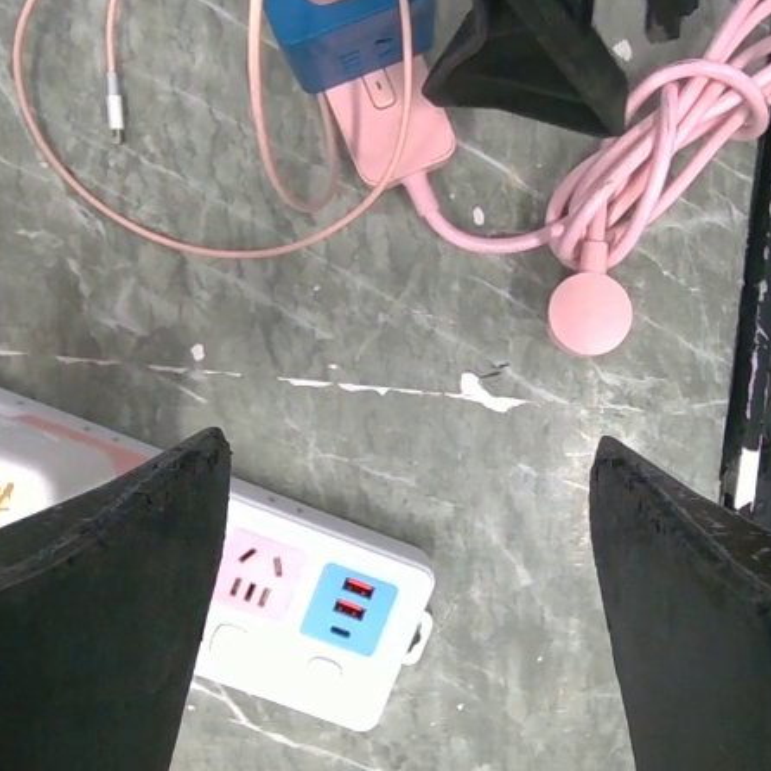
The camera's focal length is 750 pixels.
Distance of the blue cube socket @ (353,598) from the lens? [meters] Approx. 0.318 m
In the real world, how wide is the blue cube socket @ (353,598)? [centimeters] Approx. 3.3 cm
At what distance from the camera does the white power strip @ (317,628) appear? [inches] Approx. 12.5 in
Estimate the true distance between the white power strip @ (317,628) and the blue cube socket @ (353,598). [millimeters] Approx. 20 mm
